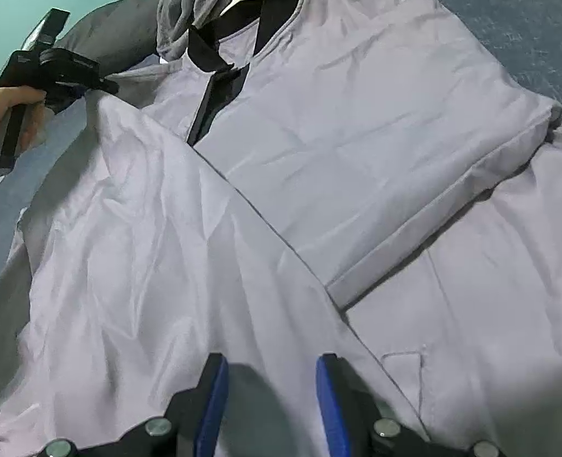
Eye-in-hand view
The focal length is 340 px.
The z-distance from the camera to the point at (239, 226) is 157 millimeters.
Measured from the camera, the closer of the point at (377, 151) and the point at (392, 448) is the point at (392, 448).
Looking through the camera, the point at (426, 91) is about 172 millimeters away.
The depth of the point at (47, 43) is 256 millimeters.
